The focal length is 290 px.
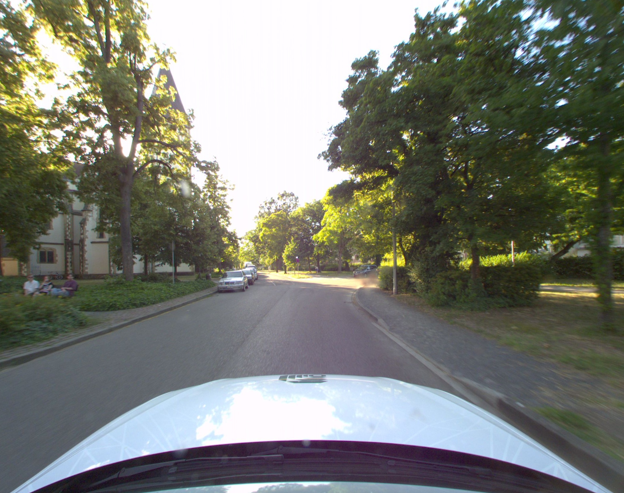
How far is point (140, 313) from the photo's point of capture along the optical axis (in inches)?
381

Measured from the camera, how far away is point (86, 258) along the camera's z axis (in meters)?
36.8

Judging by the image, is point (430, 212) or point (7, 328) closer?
point (7, 328)

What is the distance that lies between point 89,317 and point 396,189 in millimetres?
9282

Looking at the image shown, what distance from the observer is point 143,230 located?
68.2ft

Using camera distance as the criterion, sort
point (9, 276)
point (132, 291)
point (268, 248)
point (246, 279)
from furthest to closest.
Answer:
point (268, 248) > point (9, 276) > point (246, 279) > point (132, 291)

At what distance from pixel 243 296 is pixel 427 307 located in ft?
32.3

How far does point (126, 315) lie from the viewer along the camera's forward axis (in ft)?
30.2

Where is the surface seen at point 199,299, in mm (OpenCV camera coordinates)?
(-5869, 2705, 14571)

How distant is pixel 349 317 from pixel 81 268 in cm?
4155

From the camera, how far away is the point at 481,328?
20.4ft

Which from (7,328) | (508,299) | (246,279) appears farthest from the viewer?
(246,279)

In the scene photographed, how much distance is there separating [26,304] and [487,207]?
12044mm

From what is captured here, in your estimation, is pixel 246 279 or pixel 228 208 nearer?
pixel 246 279

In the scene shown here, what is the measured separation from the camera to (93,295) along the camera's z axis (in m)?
11.3

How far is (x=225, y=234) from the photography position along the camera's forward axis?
4080 cm

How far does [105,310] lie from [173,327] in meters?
4.07

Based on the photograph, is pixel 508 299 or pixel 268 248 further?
pixel 268 248

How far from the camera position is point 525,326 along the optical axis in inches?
244

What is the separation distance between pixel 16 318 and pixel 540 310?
12634mm

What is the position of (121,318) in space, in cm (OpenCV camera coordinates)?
(-581, 217, 838)

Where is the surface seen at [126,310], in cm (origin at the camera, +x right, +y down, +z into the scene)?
(-672, 230, 1001)

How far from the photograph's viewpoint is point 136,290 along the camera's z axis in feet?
42.5
